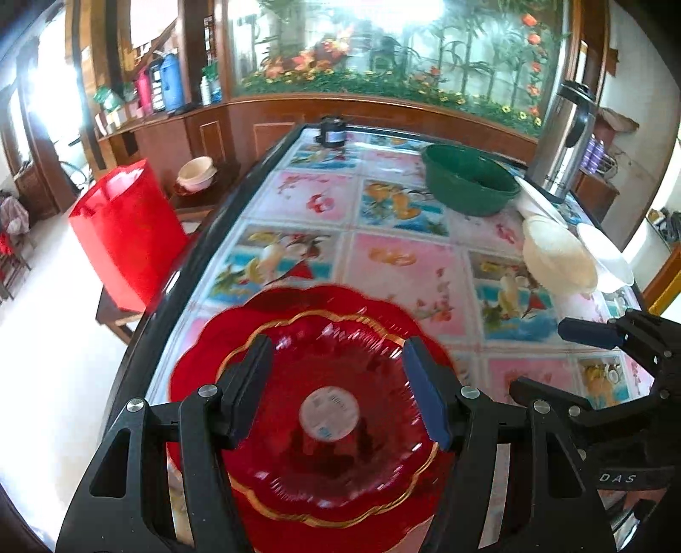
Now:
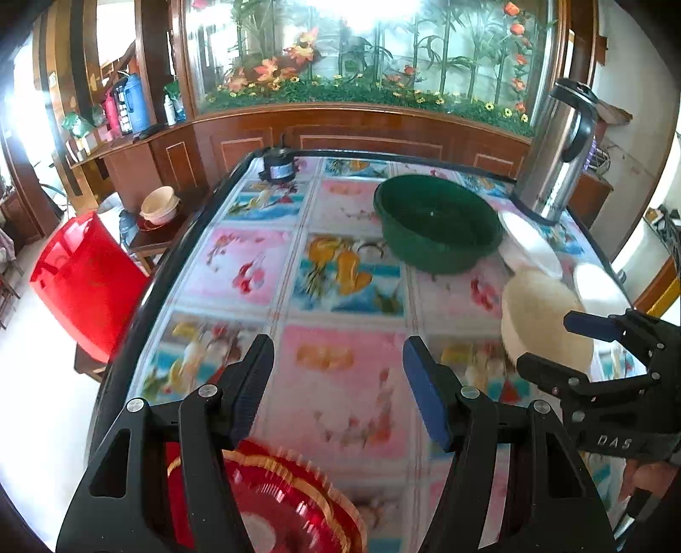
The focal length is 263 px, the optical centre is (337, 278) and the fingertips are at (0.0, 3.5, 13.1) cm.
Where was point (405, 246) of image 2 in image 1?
[447, 192]
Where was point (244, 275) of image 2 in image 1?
[315, 201]
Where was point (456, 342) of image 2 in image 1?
[490, 260]
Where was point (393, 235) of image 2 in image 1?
[439, 182]
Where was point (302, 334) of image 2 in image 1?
[372, 240]
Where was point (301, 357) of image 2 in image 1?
[373, 255]
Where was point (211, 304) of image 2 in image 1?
[287, 219]
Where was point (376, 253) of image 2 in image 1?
[422, 197]
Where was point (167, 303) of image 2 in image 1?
[240, 219]
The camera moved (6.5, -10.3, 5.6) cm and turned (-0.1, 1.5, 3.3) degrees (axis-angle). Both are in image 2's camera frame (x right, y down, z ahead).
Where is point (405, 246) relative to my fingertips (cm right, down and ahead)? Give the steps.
Match in image 1: (447, 192)
Lens distortion: too large to triangulate
Depth by eye ≈ 28.5 cm
Right of the camera ≈ 7.6 cm
Down from the camera ≈ -3.6 cm
Offset = (right, down, depth) - fingertips = (7.6, -3.6, 28.5) - (0.0, 3.5, 13.1) = (7.6, -7.1, 15.4) cm
If I closed now, would that point be between the fingertips? no
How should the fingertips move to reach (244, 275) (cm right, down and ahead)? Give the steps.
Match in image 1: (315, 201)
Lens distortion: small
With the camera's turn undone = (315, 201) rotated by (0.1, -1.5, -3.3) degrees = (304, 202)
Shift in y = 202 - 275 = -73 px
Pixels from centre = 202 - 278 = -76 px
Depth = (focal length * move down - pixels from centre * move ahead) / shift = (263 * (-10.3) - (-76) * 5.6) / (-73) = (-2708.9 - (-425.6)) / (-73) = -2283.3 / (-73) = 31.3 cm
Right of the camera ≈ -11.6 cm
Down from the camera ≈ -0.4 cm
Offset = (right, down, depth) - fingertips = (-11.6, -0.4, 31.3) - (0.0, 3.5, 13.1) = (-11.6, -3.9, 18.2) cm
If I closed now, would that point be between the fingertips? no
